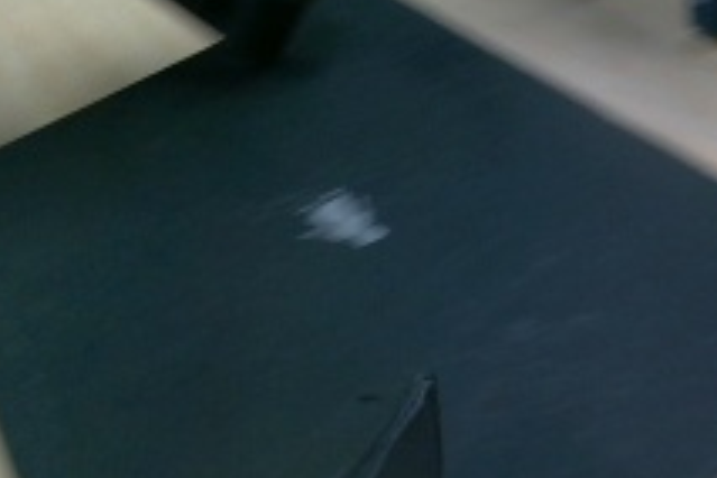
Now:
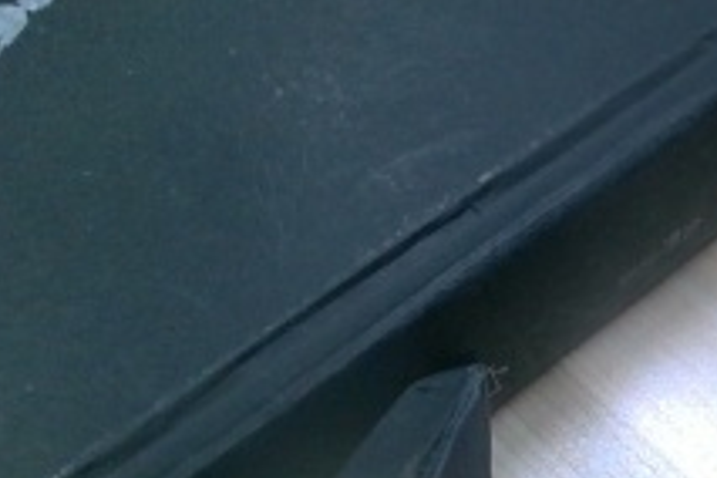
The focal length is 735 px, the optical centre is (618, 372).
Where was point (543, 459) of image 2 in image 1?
hidden
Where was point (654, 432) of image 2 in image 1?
hidden
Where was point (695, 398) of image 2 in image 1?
hidden
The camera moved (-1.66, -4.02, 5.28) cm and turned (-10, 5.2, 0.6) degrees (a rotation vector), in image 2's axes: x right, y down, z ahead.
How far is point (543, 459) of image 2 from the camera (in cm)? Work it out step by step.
In image 1: hidden, so can't triangulate
Depth by eye ≈ 12.3 cm
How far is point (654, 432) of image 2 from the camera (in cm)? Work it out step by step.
In image 1: hidden, so can't triangulate
Depth by eye ≈ 12.4 cm
